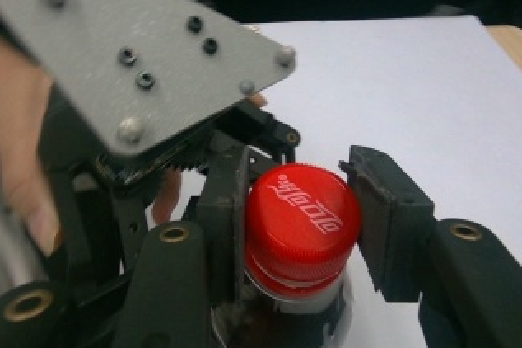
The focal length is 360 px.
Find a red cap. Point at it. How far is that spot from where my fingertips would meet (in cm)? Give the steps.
Where the fingertips would meet: pixel (296, 175), depth ≈ 11.2 cm
Red cap: pixel (302, 221), depth ≈ 8.2 cm
Ahead = object depth − fingertip depth = 8.2 − 11.2 = -3.0 cm
Right of the fingertips ≈ -0.1 cm
Down from the fingertips ≈ 0.9 cm
Straight-line distance = √(ahead² + right² + down²) = √((-3.0)² + (-0.1)² + 0.9²) = 3.1 cm
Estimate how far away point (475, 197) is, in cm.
34.4
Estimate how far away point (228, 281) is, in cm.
7.4
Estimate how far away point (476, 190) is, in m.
0.349
